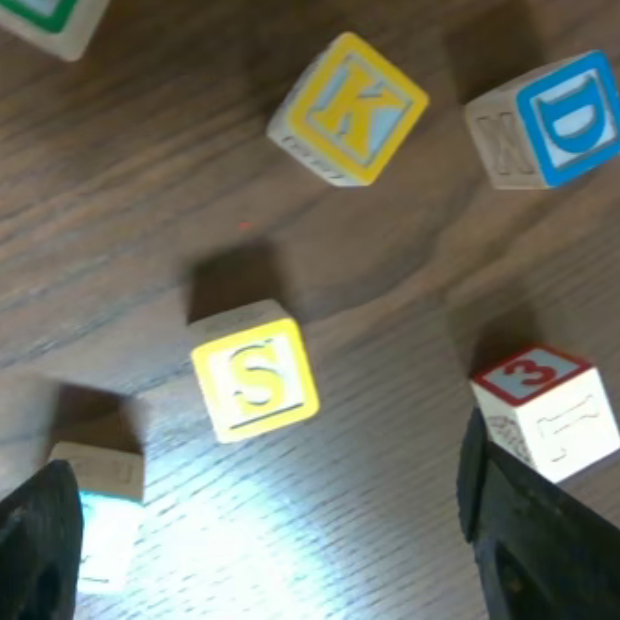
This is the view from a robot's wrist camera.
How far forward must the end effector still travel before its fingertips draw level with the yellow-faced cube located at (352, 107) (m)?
0.093 m

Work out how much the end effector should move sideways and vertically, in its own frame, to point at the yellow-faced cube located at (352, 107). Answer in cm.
2.4 cm to the right, 4.8 cm up

